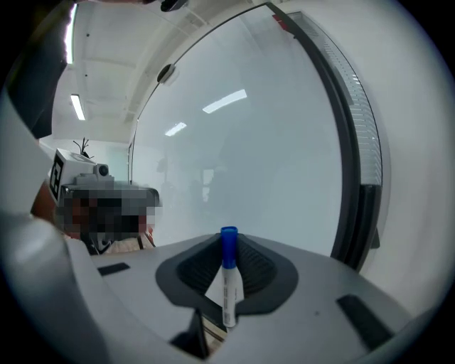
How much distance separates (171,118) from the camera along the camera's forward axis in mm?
291

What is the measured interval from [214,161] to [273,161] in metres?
0.10

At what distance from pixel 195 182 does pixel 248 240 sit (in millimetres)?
157

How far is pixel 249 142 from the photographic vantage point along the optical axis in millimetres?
142

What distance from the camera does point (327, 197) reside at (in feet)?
0.29

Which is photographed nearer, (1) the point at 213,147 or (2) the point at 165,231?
(1) the point at 213,147

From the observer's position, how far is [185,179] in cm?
23.8

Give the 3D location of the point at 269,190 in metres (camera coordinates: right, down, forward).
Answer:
(0.052, 0.012, 0.129)

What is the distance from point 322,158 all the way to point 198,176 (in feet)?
0.65

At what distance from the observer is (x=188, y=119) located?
0.756ft

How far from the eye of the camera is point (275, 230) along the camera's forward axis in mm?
124

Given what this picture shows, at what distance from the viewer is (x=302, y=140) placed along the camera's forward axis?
10.3 centimetres

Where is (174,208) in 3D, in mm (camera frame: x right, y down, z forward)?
(-149, 76, 276)

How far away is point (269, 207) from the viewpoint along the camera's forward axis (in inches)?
5.07

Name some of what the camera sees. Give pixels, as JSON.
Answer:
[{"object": "whiteboard marker", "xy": [228, 285]}]

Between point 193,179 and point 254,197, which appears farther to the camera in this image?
point 193,179

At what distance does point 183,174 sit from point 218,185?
113 mm

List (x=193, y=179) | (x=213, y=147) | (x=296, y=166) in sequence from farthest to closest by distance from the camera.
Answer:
(x=193, y=179)
(x=213, y=147)
(x=296, y=166)
